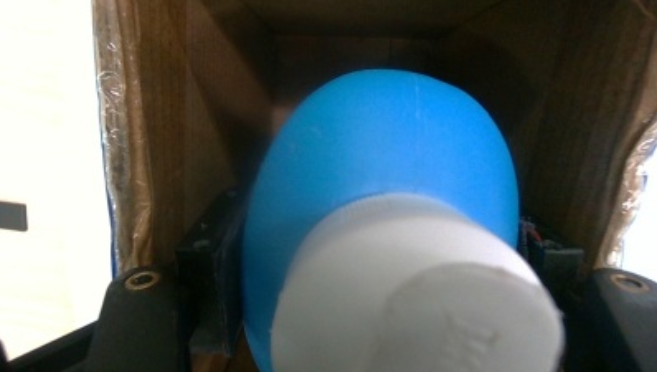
Input: Check if point (x=565, y=65) is closer to camera than point (x=636, y=194). Answer in JSON.
Output: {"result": false}
Input: Camera-to-point (x=180, y=233) range? I need it in inches. Answer in JSON.
Output: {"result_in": 3.0}
Input: How far off is point (x=2, y=202) from whoever took this picture? I need it in inches. Answer in JSON.
Output: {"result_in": 10.2}
Input: What's the range from the camera to point (x=623, y=50)? I need it in inches. Answer in JSON.
Output: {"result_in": 2.7}
Input: Kindly provide the distance between point (x=636, y=194) and point (x=565, y=65). I need it in inches. Answer in JSON.
Output: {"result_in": 1.5}
Input: Tell me by how much point (x=83, y=62) is farther from the camera than point (x=552, y=12). I need it in inches. Answer in JSON.
Output: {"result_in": 5.3}
